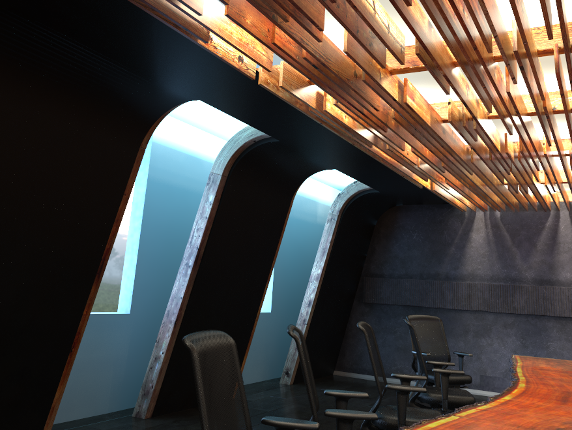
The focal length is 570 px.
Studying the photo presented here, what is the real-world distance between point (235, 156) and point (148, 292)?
2.07 m

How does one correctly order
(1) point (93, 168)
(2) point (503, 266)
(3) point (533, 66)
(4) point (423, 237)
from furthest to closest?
1. (4) point (423, 237)
2. (2) point (503, 266)
3. (1) point (93, 168)
4. (3) point (533, 66)

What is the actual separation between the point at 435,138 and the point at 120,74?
2930 millimetres

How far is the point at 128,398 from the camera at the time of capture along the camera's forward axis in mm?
6975

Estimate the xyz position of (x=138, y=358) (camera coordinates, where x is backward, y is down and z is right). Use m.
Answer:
(-7.11, 1.68, -1.75)

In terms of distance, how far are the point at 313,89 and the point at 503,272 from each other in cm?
631

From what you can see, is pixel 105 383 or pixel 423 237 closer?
pixel 105 383

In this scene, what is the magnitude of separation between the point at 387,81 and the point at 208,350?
244 centimetres

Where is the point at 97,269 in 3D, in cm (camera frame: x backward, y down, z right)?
(-531, 48, -171)

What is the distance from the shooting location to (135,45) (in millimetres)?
3922

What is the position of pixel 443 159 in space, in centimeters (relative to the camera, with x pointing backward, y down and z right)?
(-626, -61, 173)

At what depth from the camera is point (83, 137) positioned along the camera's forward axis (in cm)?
476

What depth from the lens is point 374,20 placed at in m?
3.16

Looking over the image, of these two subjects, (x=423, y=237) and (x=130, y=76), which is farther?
(x=423, y=237)

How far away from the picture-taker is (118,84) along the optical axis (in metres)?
4.62

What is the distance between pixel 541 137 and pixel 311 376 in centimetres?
516

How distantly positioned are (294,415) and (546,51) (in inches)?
203

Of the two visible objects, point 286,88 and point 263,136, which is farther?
point 263,136

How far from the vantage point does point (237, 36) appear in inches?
139

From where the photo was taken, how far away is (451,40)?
3311 mm

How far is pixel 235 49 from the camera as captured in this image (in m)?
3.88

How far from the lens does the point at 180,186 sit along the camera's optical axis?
772 centimetres

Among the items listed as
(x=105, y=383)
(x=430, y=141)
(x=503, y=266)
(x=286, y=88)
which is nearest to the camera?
(x=286, y=88)
